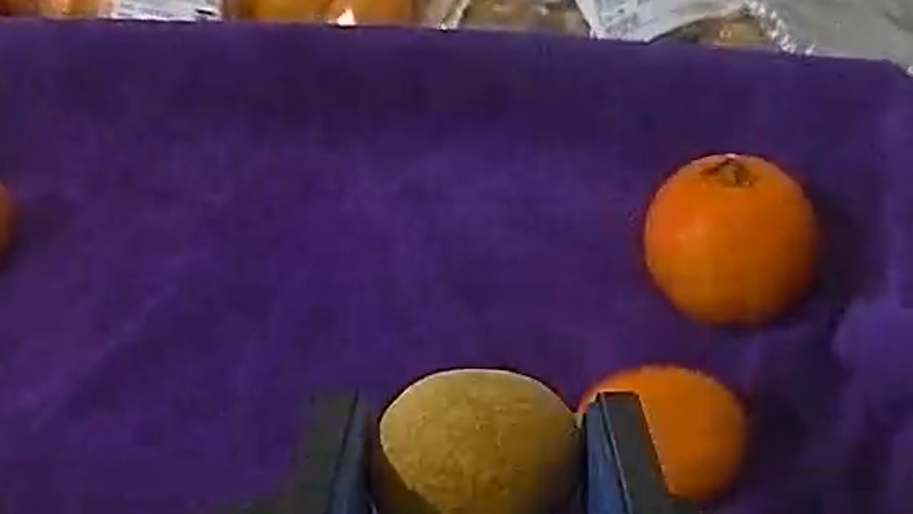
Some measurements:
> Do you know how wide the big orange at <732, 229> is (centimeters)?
4 centimeters
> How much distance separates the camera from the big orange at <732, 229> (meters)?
0.22 meters
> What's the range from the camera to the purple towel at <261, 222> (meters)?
0.29 meters
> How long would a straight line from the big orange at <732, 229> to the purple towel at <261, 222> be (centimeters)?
14 centimeters
